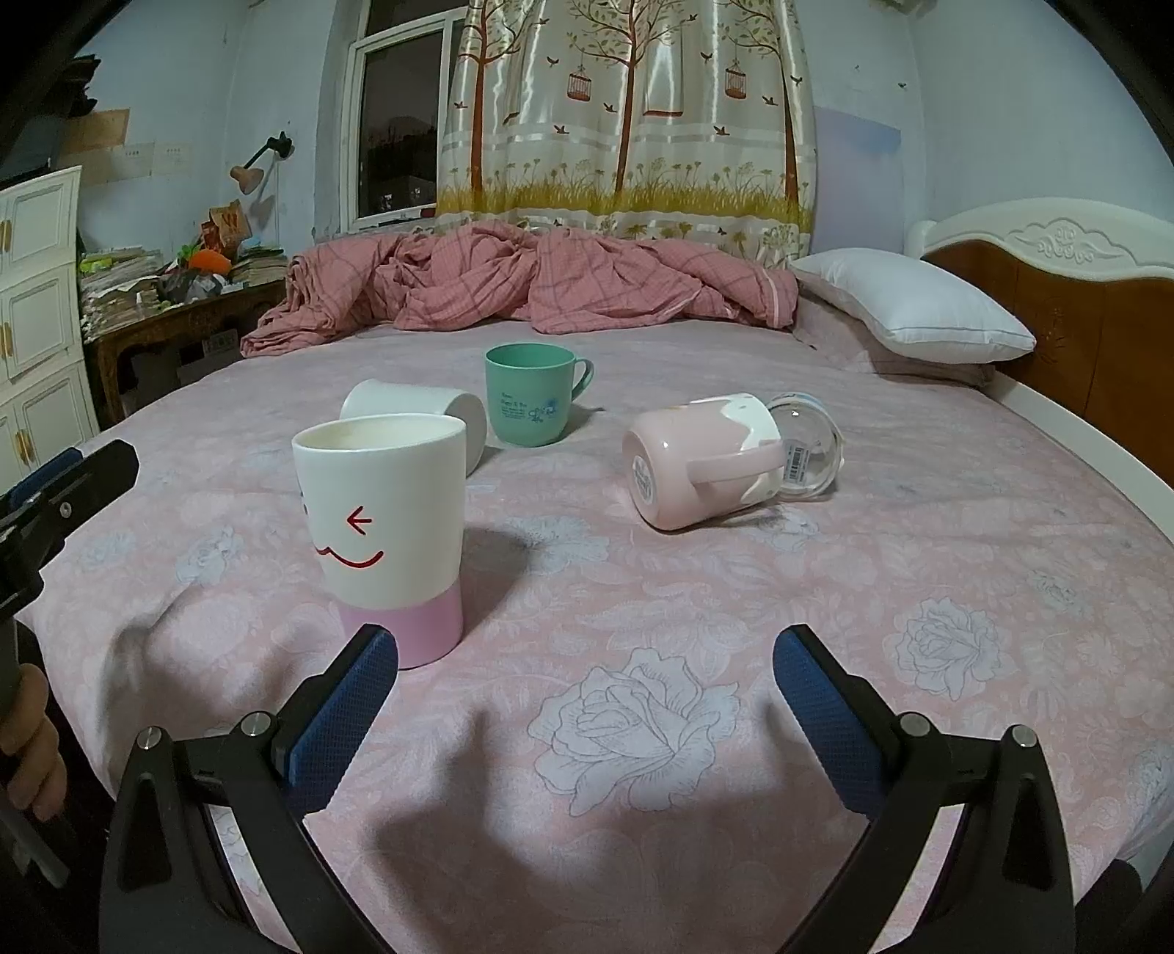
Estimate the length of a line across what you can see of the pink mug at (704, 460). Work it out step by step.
Real size: about 7.6 cm
Edges: (687, 404), (721, 513)
Apparent size = sqrt((721 - 687)^2 + (513 - 404)^2) = 114 px
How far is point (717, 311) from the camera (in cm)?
110.2
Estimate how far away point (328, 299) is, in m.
0.966
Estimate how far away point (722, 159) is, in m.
0.989
